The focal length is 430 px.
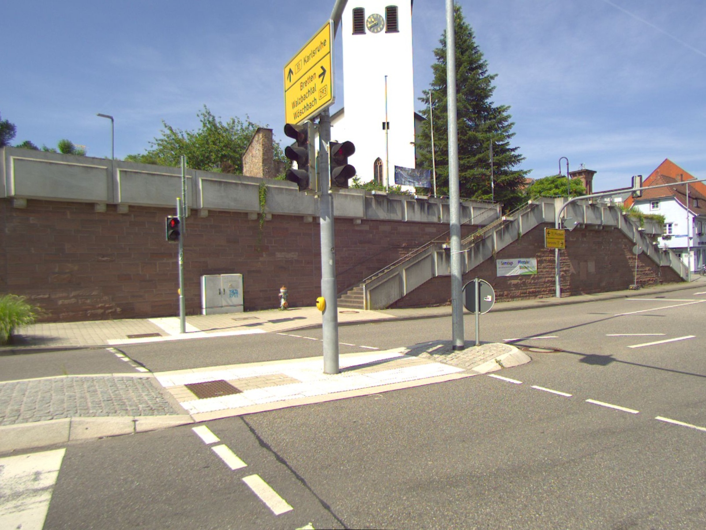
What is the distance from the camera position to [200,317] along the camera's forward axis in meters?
13.4

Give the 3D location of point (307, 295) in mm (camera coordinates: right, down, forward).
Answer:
(-1893, 1207, 18109)

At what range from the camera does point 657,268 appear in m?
33.8

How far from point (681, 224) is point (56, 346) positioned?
53.3m

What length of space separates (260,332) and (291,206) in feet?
24.5

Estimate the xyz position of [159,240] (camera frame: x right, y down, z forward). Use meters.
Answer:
(-6.35, -0.77, 14.18)

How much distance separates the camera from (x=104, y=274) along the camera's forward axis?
43.1 ft

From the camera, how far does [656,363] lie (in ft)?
22.5

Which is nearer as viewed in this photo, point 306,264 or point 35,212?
point 35,212

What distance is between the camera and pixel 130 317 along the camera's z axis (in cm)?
1286

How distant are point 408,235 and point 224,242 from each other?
9447 mm

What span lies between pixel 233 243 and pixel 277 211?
2.26 metres

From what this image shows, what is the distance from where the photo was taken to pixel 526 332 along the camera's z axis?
9816 millimetres

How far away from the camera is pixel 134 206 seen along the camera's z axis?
13688 mm

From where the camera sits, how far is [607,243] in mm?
28782

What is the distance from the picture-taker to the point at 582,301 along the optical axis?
20.8 metres

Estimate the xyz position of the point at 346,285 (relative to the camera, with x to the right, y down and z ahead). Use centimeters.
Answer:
(-30, 88, 1924)

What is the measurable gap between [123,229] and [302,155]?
9.92 m

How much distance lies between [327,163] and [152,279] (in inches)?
408

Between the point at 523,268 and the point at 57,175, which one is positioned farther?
the point at 523,268

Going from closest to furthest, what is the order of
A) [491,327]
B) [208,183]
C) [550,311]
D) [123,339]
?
[123,339] < [491,327] < [208,183] < [550,311]

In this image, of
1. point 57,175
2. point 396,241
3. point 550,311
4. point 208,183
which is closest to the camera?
point 57,175

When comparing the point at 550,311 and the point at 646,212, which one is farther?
the point at 646,212
